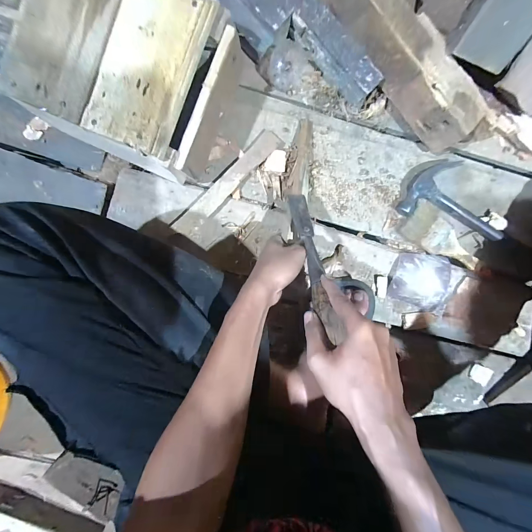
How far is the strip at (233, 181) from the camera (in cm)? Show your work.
Edges: (275, 135), (179, 232)
Physical span ~ 23.7 cm
Apparent span = sqrt((275 - 179)**2 + (232 - 135)**2) = 136 px
Focal length ~ 270 px
Depth = focal length * physical span / apparent span = 270 * 23.7 / 136 = 47.1 cm
